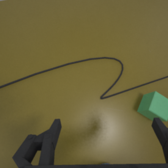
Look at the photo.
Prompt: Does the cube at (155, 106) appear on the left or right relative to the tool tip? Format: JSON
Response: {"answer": "right"}

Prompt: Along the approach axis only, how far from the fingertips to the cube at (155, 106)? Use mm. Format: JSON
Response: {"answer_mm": 80}

